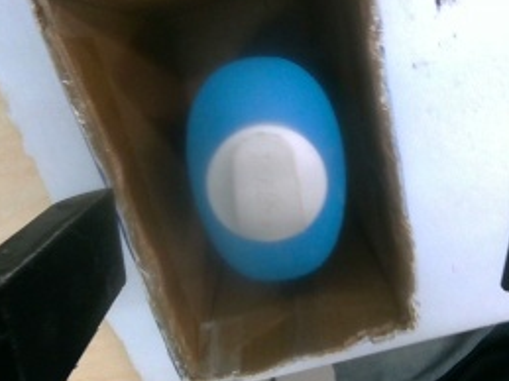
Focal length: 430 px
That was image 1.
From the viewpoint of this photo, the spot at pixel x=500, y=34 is 11 inches away.
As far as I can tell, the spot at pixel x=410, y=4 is 11 inches from the camera.
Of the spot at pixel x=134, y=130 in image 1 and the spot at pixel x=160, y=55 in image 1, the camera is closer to the spot at pixel x=134, y=130 in image 1.
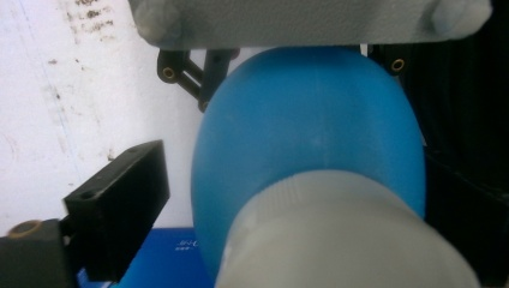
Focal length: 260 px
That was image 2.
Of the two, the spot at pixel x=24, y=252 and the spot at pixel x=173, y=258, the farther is the spot at pixel x=173, y=258.
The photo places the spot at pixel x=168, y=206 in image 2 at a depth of 11 inches.
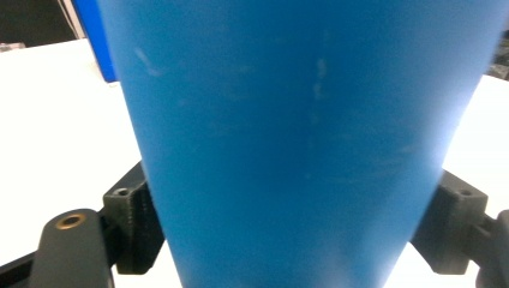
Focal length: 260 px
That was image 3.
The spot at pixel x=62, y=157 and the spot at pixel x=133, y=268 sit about 7 inches from each other.
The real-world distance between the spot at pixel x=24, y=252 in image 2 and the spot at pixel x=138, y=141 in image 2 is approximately 8 inches.
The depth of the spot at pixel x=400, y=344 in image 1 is 14 inches.
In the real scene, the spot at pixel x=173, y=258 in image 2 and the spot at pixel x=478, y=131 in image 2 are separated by 13 inches, point to point.
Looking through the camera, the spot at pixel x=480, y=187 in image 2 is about 3 inches away.
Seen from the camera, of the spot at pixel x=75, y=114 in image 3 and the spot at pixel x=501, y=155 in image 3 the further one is the spot at pixel x=75, y=114 in image 3.
